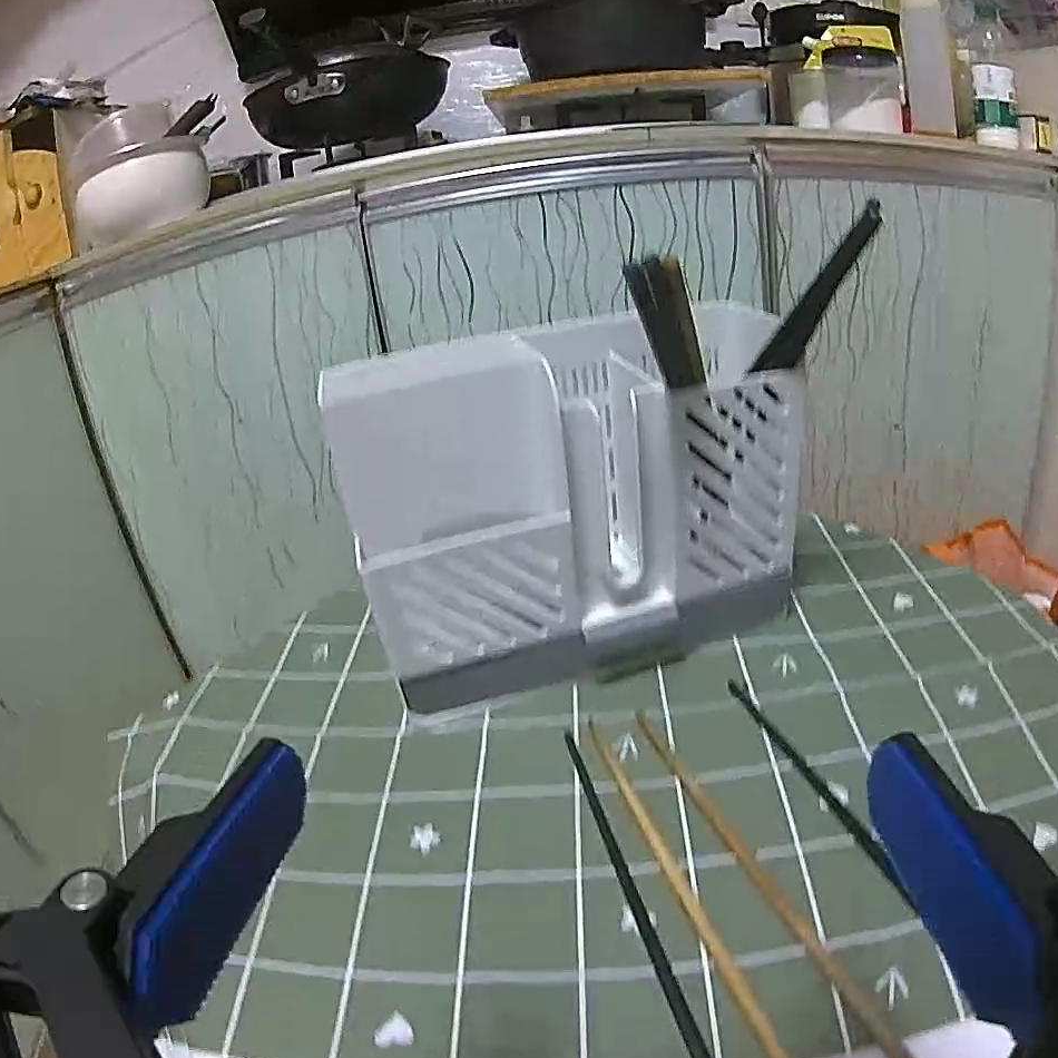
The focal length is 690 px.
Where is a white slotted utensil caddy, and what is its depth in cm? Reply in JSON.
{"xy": [554, 518], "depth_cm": 32.6}
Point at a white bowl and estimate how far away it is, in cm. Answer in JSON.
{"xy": [157, 182], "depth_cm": 62.0}
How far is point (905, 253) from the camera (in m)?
0.69
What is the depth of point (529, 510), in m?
0.33
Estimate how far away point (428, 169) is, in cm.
65.2
